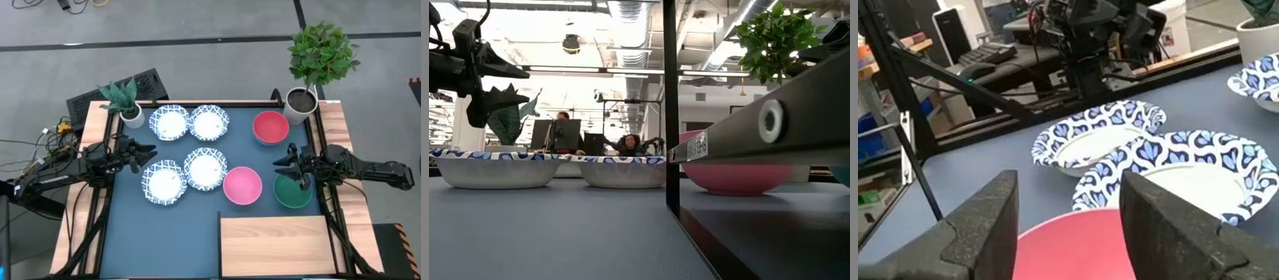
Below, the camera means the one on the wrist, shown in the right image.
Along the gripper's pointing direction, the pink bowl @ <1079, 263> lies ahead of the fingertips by 15.1 cm.
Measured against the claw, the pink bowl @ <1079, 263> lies right.
